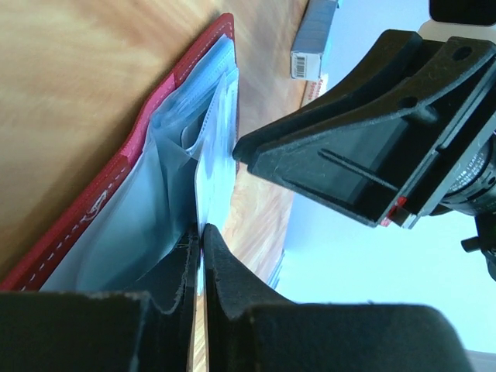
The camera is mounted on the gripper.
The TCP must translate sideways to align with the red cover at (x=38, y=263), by 3.9 cm left.
